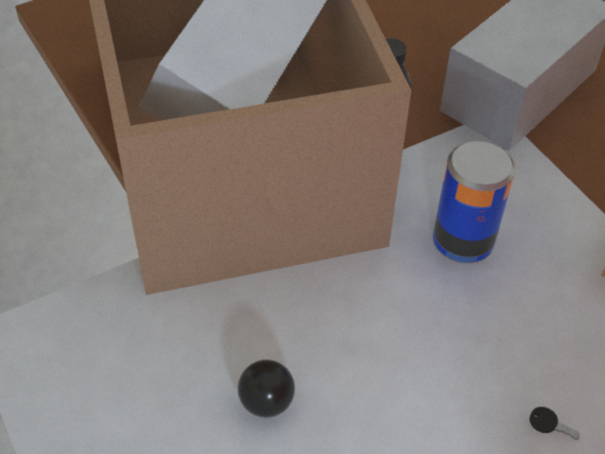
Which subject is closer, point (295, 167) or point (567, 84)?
point (295, 167)

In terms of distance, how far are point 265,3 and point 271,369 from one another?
34.3 cm

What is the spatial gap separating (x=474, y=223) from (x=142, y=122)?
16.55 inches

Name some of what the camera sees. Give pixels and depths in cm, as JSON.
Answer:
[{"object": "box", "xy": [522, 65], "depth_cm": 102.7}, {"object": "can", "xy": [473, 201], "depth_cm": 89.1}]

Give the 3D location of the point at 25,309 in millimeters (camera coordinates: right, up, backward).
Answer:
(-276, -83, -921)

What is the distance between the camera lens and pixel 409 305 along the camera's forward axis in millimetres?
933

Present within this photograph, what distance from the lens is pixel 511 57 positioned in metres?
1.036

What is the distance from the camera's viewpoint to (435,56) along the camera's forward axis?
3.900ft

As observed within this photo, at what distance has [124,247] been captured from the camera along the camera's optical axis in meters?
1.933

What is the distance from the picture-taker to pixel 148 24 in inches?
44.59

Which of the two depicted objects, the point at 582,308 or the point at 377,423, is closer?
the point at 377,423

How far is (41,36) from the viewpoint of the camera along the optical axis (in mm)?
1201

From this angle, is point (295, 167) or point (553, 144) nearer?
point (295, 167)

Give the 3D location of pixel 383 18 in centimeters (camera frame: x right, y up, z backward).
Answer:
(10.9, 28.0, -123.8)

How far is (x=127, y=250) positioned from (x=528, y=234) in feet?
3.659

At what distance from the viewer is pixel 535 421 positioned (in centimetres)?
84.7

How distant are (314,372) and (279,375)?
6.8 cm

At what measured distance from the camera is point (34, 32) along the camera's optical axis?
1206 mm
